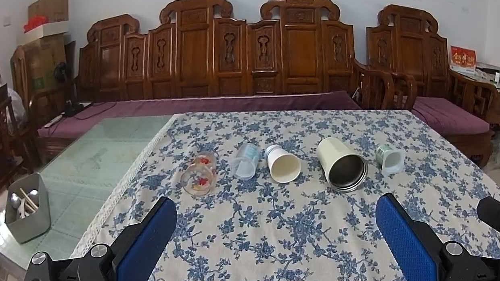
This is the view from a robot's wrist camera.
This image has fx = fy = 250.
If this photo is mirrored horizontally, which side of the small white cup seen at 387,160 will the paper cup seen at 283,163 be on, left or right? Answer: right
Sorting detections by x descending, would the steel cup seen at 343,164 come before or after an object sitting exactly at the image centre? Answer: before
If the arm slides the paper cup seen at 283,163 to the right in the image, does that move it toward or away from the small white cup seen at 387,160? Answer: toward
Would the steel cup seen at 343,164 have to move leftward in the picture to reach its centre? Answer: yes
